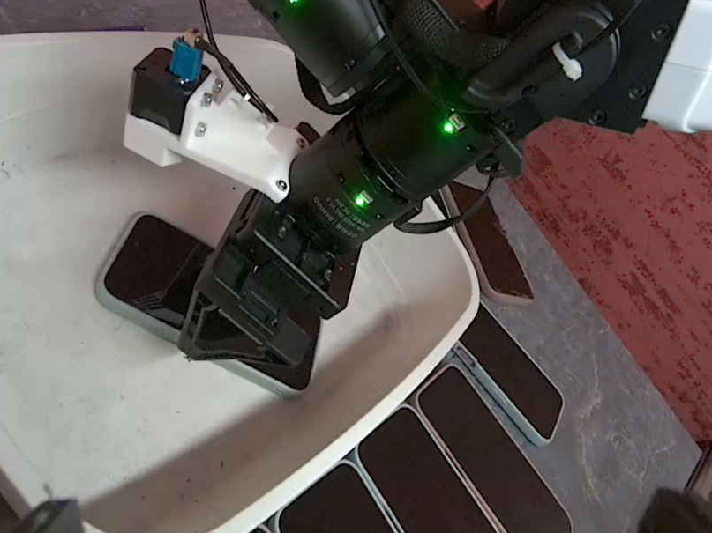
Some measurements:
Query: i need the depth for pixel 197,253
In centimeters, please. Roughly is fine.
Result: About 41 centimeters.
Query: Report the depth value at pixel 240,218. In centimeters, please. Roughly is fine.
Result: About 31 centimeters.
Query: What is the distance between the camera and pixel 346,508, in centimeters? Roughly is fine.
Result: About 38 centimeters.
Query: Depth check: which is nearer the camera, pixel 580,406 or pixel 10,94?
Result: Pixel 10,94.
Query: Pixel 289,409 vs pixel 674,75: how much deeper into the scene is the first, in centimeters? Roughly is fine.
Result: About 18 centimeters.
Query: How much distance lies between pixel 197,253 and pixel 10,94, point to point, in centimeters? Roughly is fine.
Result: About 14 centimeters.
